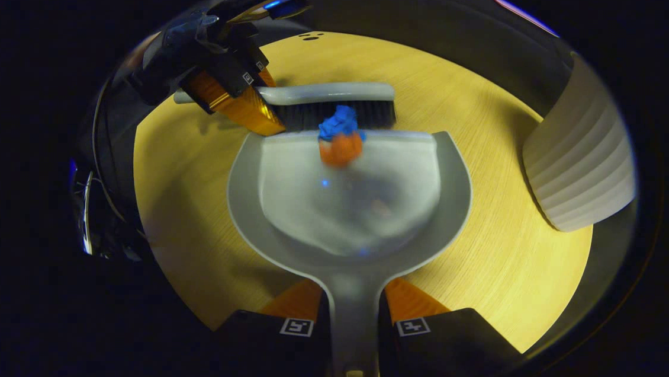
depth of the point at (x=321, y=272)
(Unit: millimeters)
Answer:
Looks like 122 mm.
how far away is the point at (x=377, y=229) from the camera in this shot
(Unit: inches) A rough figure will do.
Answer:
It's 6 in away.
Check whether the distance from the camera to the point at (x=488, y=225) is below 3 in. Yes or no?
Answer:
no
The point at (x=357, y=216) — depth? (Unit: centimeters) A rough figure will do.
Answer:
That's 16 cm.
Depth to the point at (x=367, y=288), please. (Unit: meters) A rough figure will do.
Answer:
It's about 0.10 m away.
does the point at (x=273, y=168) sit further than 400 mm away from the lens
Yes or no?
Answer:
no
